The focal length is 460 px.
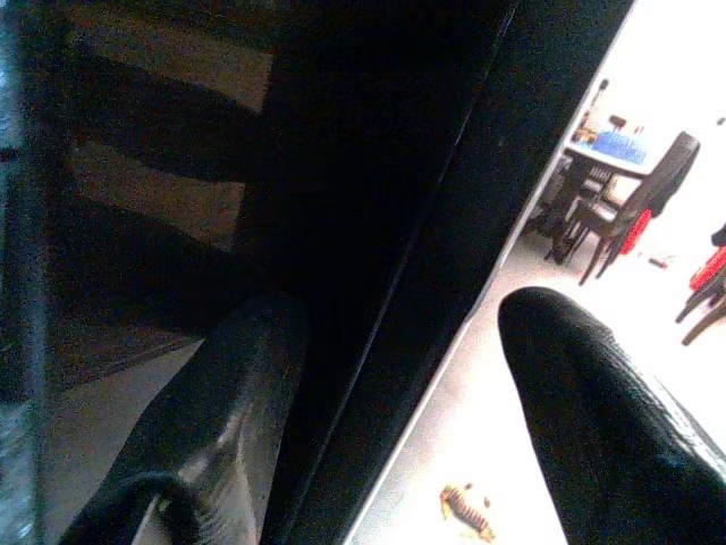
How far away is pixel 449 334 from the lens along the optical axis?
0.10 m

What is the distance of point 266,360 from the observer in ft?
0.23

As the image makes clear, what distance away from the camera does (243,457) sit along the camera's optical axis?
0.199 feet

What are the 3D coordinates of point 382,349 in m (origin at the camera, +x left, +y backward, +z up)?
(-0.005, -0.114, -0.020)

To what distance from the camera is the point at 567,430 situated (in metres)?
0.07

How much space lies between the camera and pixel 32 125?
60mm

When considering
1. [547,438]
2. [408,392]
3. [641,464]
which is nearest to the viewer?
[641,464]

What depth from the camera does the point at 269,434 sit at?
72 mm

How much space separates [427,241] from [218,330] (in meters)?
0.05

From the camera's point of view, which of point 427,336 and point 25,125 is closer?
point 25,125

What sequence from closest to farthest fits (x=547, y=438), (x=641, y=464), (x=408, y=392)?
(x=641, y=464), (x=547, y=438), (x=408, y=392)

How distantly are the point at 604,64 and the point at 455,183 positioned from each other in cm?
3.4

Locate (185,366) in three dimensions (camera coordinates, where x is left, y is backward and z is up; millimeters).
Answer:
(27, -70, -15)

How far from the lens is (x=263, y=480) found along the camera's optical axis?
0.07 meters

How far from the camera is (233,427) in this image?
5.9cm

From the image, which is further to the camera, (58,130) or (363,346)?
(363,346)

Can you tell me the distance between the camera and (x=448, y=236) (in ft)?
0.33

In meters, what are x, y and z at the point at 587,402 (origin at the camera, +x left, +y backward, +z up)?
(-0.032, -0.066, -0.020)

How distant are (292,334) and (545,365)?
45mm

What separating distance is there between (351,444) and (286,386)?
0.171 feet

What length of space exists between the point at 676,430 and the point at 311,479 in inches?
4.12

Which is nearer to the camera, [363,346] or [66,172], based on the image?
[66,172]
